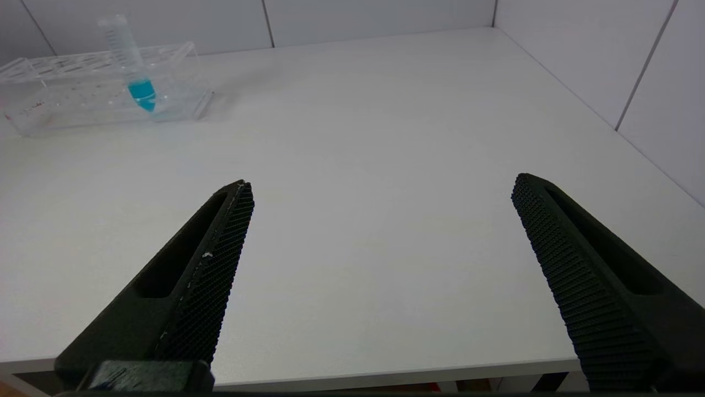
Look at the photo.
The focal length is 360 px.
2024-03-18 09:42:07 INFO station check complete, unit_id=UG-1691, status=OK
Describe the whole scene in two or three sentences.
Two black gripper fingers reach over a mostly empty white tabletop with pale panelled walls behind it. At the back left, a clear plastic rack holds a transparent tube with blue liquid at its bottom.
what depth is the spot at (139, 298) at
3.0 inches
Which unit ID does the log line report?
The log line reports the unit ID UG-1691.
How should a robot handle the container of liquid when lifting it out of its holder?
Gently, keeping it upright
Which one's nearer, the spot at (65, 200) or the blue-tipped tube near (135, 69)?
the spot at (65, 200)
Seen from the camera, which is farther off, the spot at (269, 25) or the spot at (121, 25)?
the spot at (269, 25)
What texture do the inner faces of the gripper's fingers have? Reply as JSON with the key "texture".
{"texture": "ridged"}
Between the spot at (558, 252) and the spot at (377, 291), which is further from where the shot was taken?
the spot at (377, 291)
